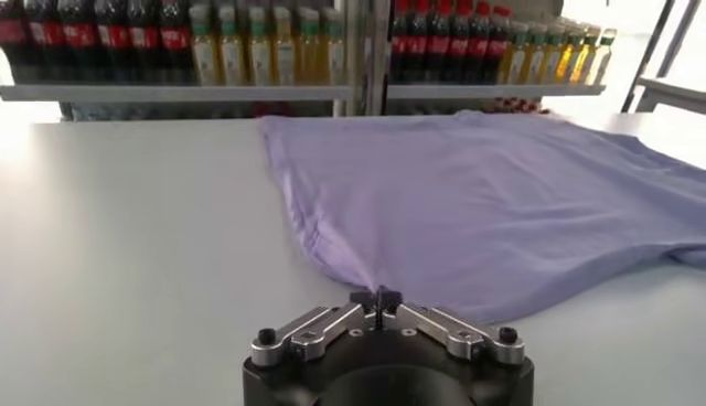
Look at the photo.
Seen from the camera, the surface at column 525, row 93 lies at a depth of 1253 millimeters.
The distance from the camera to the surface at column 386, row 285 is 271 millimeters.
The estimated distance from the surface at column 457, row 39 to the surface at column 414, row 287 is 1073 millimeters.
Looking through the camera, the surface at column 600, row 353 is about 226 millimeters away.
